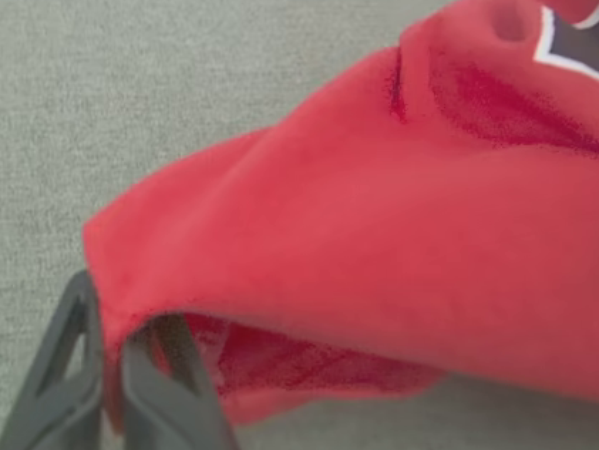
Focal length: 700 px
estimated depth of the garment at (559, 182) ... 145 millimetres.
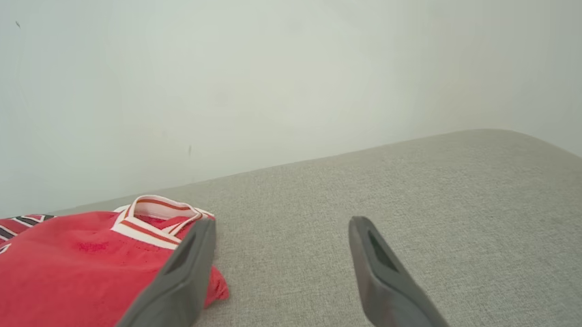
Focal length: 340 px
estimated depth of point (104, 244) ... 218 millimetres.
